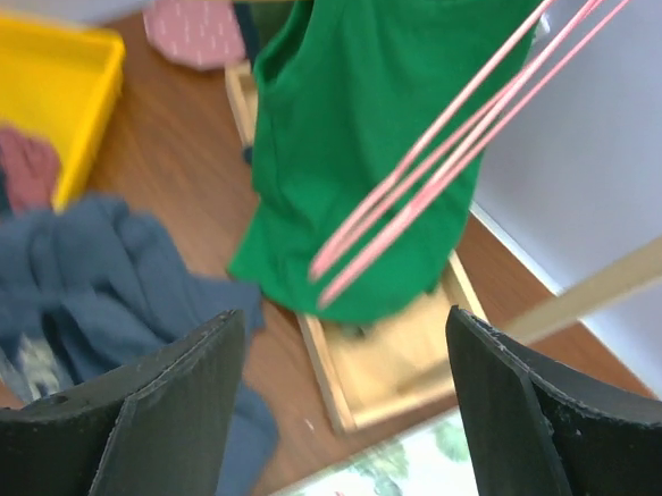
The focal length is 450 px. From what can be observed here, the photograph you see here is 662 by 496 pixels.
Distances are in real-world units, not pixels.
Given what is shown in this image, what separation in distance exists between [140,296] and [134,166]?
0.215 meters

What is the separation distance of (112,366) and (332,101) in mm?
362

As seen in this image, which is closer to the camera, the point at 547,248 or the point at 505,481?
the point at 505,481

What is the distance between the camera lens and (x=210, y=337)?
112mm

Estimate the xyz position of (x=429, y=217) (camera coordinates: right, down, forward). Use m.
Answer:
(0.129, -0.040, 0.581)

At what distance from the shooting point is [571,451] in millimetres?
64

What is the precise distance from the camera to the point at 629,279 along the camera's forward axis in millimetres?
219

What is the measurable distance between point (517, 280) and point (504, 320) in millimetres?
74

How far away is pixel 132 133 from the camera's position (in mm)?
691

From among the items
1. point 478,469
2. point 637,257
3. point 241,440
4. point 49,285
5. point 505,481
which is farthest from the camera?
point 49,285

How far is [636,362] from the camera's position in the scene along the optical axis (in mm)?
662

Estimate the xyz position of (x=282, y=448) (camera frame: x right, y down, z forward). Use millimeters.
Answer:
(-59, 243, 534)

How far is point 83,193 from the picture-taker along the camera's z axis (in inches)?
25.05

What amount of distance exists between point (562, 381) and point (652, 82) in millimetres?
534

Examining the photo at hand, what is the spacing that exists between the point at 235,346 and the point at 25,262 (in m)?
0.491

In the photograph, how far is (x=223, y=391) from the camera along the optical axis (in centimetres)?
12.1

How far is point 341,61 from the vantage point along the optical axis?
0.394m

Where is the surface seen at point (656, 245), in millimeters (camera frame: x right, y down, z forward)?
(155, -1, 203)

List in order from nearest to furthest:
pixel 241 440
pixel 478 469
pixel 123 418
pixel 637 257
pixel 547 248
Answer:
pixel 123 418, pixel 478 469, pixel 637 257, pixel 241 440, pixel 547 248

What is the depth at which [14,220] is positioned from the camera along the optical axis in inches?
20.47

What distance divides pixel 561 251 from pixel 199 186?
0.565 meters

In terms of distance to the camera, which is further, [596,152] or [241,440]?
[596,152]

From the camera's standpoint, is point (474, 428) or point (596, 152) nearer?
point (474, 428)
